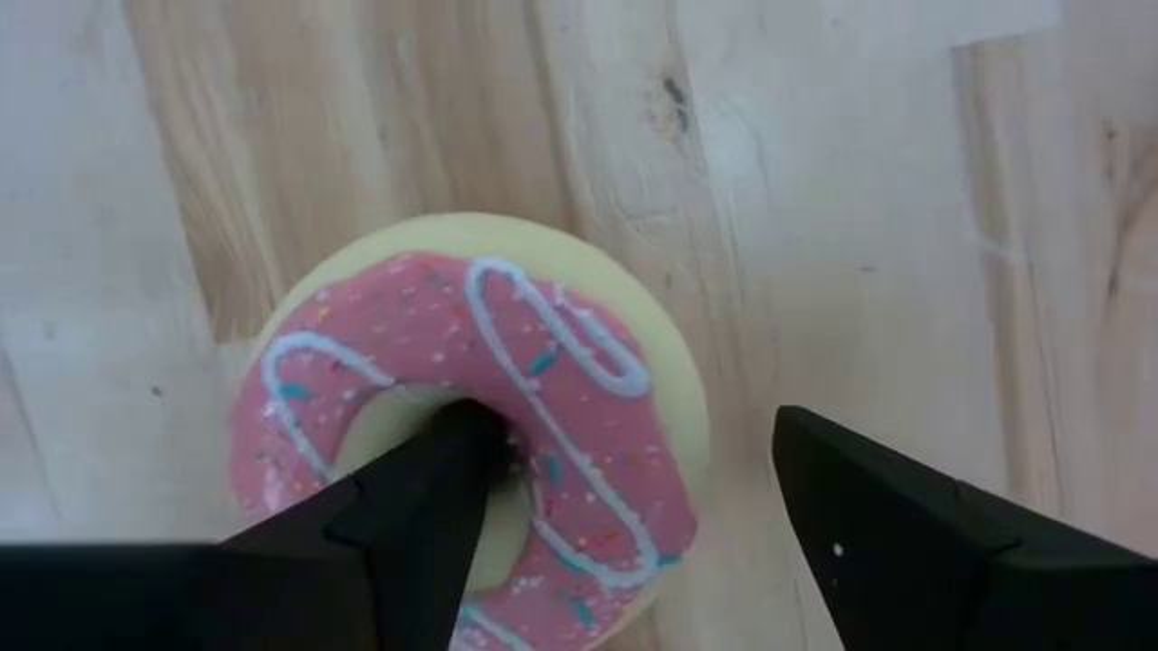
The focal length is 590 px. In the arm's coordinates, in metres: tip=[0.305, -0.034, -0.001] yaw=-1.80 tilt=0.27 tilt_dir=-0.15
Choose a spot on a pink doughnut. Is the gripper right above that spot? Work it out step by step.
Pink doughnut: at (594, 431)
Spot straight below the gripper: (637, 426)
Offset right in the image ≈ -0.008 m
Offset up in the image ≈ 0.004 m
Image right, in the arm's axes = (cos(yaw), sin(yaw)) = (cos(-1.80), sin(-1.80)) = (-0.227, -0.974)
Image up, in the arm's axes = (-sin(yaw), cos(yaw)) = (0.974, -0.227)
Move = offset right · image right + offset up · image up = -0.008 · (-0.227, -0.974) + 0.004 · (0.974, -0.227) = (0.006, 0.007) m
Target = tip + move = (0.305, -0.034) + (0.006, 0.007) = (0.311, -0.027) m
Length of the move = √(0.006² + 0.007²) = 0.009 m
Lined up (within 0.02 m)? 0.009 < 0.02, so yes
